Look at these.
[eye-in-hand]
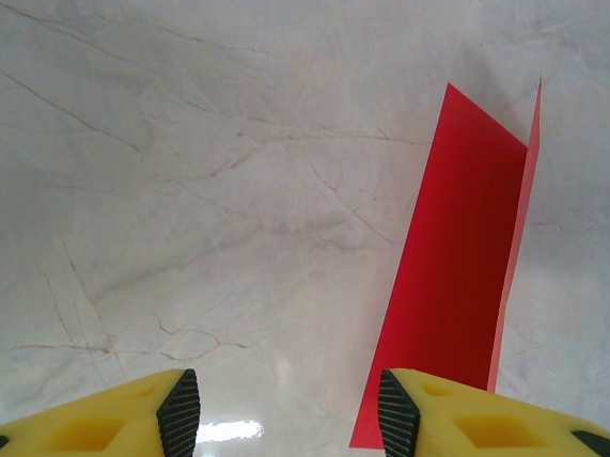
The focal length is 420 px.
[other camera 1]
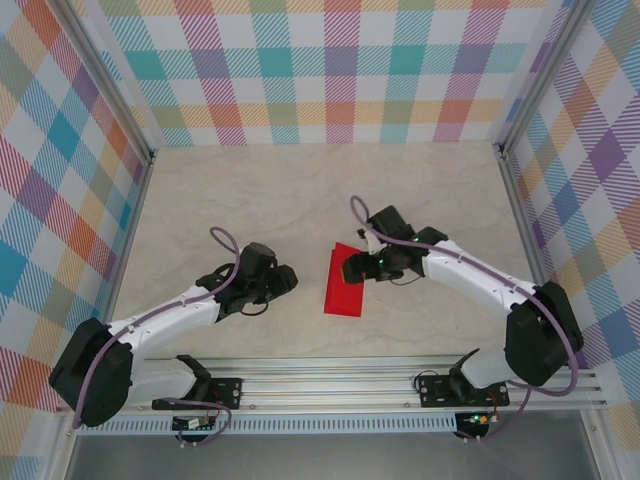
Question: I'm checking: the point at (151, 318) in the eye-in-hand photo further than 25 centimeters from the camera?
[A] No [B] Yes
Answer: A

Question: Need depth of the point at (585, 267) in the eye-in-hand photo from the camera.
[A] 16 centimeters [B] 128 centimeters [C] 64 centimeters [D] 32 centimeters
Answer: D

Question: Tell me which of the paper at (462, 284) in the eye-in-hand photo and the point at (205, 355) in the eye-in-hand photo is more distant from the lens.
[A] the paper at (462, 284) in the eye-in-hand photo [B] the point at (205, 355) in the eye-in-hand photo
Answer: A

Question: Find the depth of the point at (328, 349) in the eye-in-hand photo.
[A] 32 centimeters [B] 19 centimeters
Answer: B

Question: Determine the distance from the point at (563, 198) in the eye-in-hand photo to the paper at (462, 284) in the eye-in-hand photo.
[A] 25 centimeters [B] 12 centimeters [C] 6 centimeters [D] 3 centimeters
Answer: B

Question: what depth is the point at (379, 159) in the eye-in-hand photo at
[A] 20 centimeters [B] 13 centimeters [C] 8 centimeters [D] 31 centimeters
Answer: A

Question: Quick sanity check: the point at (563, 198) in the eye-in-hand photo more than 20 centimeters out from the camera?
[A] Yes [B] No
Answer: A

